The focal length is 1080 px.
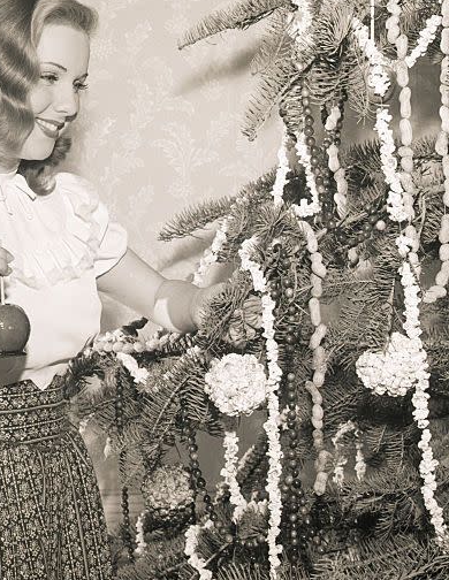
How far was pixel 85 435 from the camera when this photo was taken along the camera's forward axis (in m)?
1.87

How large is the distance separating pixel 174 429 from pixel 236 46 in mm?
742

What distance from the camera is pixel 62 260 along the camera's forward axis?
154cm

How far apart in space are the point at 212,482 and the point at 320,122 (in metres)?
0.63

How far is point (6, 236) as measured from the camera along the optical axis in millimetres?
1476

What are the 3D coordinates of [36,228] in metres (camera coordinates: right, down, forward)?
(-0.27, -0.09, 1.53)

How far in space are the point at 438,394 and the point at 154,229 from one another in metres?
0.61

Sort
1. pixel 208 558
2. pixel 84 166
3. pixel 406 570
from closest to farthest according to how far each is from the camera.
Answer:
pixel 406 570 < pixel 208 558 < pixel 84 166

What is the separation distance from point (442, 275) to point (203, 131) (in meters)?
0.63

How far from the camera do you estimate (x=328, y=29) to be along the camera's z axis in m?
1.29

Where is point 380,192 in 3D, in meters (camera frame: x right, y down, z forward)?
(0.20, -0.13, 1.41)

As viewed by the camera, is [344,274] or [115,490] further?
[115,490]

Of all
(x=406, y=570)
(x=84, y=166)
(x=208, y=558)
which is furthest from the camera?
(x=84, y=166)

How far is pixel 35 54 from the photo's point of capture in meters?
1.50

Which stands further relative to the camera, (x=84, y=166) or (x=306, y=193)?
(x=84, y=166)

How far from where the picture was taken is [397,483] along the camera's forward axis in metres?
1.41

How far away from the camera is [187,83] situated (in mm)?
1842

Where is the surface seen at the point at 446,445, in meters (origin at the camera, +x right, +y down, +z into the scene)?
(0.30, 0.21, 1.48)

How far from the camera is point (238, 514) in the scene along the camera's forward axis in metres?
1.48

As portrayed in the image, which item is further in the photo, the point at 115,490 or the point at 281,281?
the point at 115,490

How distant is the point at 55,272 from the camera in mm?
1522

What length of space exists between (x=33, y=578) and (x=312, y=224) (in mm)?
569

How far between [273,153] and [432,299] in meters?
0.58
